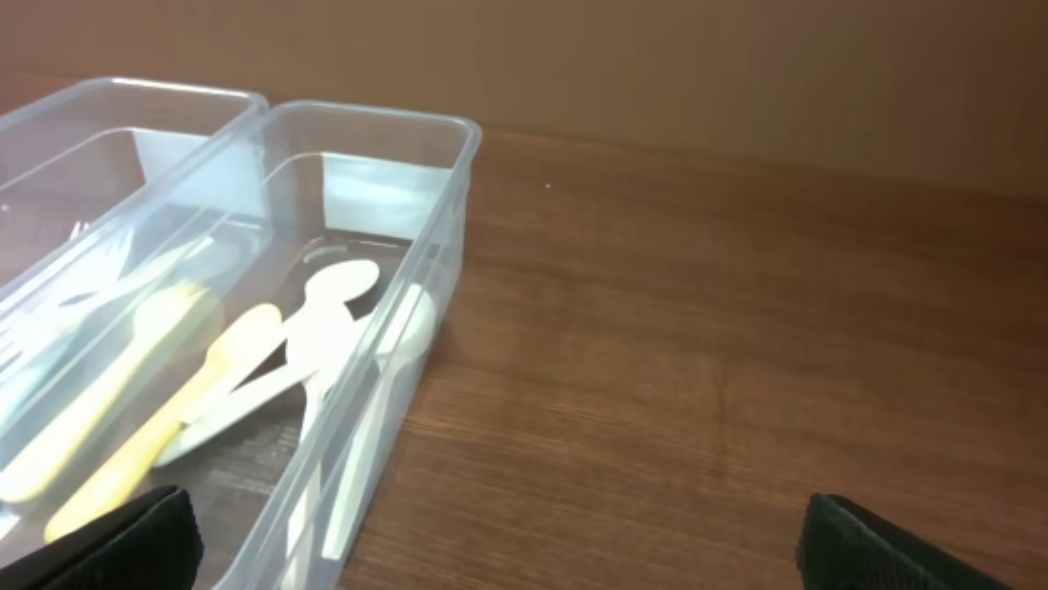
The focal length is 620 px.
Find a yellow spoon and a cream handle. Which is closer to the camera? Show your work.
Yellow spoon: pixel (41, 458), depth: about 28.1 cm
Cream handle: pixel (106, 489), depth: about 25.5 cm
Compare the depths: 25.5 < 28.1
Closer: cream handle
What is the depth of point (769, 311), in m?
0.404
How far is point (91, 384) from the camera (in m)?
0.323
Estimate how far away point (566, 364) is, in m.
0.355
